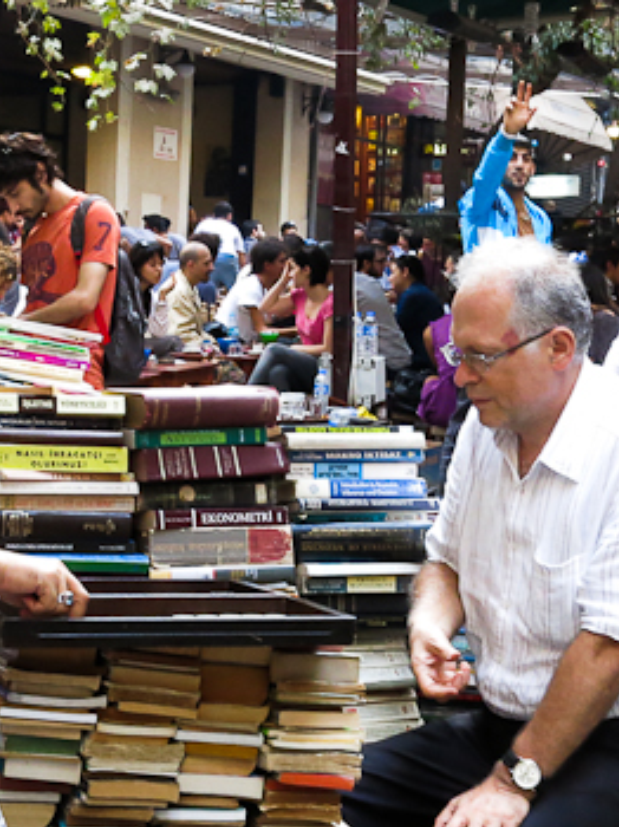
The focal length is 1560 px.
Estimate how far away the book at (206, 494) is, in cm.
360.9
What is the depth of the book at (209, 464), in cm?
357.8
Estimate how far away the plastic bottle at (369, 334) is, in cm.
796.1
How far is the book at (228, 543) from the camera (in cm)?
360.9
